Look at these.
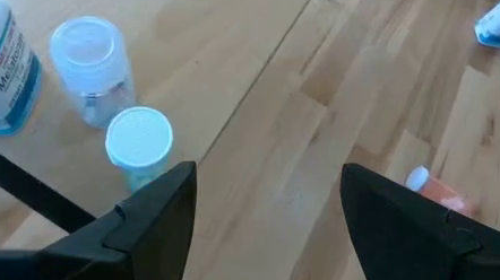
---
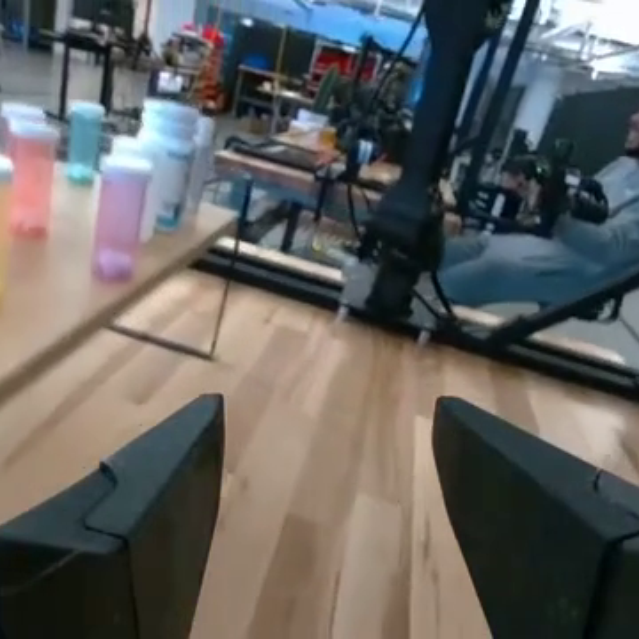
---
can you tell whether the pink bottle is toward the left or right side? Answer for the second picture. Left.
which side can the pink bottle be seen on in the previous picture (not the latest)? Right.
